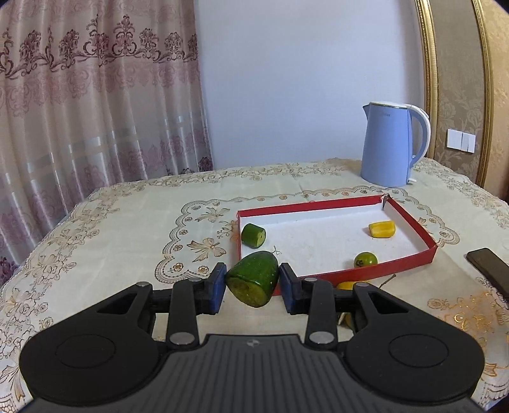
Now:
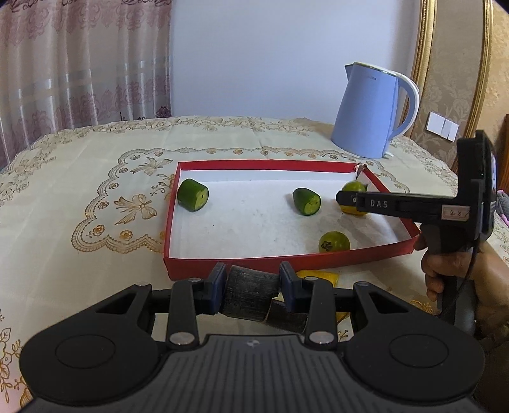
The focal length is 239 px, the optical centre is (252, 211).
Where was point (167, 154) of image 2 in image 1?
[224, 204]
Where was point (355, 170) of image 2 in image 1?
[381, 201]
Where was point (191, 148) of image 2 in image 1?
[243, 197]
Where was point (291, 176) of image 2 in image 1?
[329, 214]
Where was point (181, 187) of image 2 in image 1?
[244, 230]
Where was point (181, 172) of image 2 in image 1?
[241, 218]
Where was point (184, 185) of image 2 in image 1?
[245, 228]
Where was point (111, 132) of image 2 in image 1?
[167, 186]
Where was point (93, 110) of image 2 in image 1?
[141, 164]
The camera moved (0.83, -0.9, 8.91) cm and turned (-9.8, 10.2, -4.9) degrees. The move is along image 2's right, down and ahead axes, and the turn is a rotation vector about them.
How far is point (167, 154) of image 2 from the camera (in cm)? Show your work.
Same point in image 1: (224, 204)
Lens distortion: too large to triangulate
Depth ≈ 43.0 cm
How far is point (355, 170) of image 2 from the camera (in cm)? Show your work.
Same point in image 1: (381, 201)
Lens distortion: too large to triangulate
Depth ≈ 40.3 cm
